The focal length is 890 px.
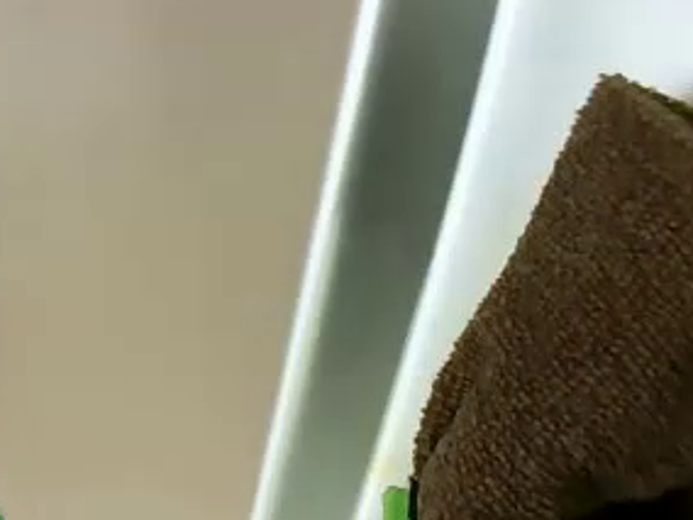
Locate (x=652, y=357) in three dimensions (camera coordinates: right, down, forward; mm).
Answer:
(40, 12, 111)

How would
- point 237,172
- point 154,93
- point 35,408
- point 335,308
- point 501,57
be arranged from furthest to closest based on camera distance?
point 35,408 > point 154,93 > point 237,172 > point 335,308 > point 501,57

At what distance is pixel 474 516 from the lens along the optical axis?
116 millimetres

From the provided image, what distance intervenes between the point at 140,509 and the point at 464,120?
0.228 meters

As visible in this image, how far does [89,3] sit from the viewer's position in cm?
31.9

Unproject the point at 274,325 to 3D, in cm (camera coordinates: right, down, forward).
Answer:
(-2.1, 1.9, 25.8)

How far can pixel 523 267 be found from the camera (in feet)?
0.405

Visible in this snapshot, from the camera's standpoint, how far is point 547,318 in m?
0.117

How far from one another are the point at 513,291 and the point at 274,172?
13.6cm

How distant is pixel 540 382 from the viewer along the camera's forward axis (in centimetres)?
11.5

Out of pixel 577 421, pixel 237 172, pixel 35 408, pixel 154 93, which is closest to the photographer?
pixel 577 421

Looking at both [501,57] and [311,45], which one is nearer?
[501,57]

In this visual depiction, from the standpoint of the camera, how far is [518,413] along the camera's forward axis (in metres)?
0.116

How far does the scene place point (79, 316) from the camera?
361 mm

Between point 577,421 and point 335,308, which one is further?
point 335,308

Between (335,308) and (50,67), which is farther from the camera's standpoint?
(50,67)

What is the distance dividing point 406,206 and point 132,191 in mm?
142

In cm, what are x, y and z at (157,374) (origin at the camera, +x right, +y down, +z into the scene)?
(-6.8, 4.2, 31.6)

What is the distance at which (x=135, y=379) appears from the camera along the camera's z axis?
1.083 ft

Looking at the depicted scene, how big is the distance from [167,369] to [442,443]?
0.202 meters

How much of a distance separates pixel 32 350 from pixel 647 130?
0.356 m

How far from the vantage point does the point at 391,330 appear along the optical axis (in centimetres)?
21.4

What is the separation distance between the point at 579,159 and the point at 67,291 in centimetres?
28.8
